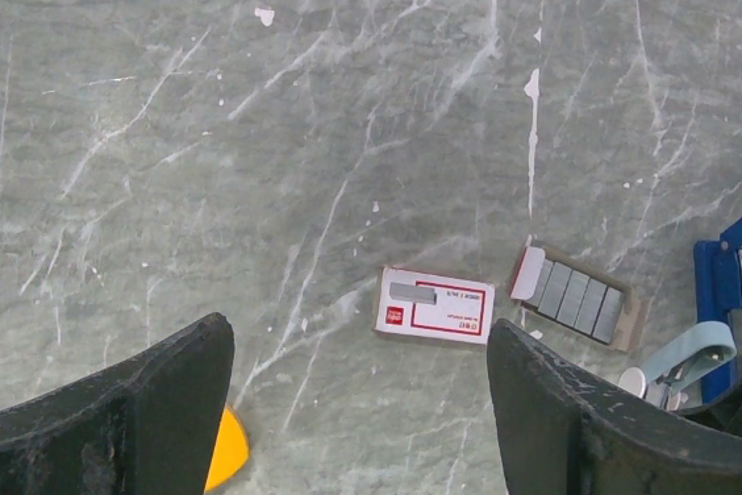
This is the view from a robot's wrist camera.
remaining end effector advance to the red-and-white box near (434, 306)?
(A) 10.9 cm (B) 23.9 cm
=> A
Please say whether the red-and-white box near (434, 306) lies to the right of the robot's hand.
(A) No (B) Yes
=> B
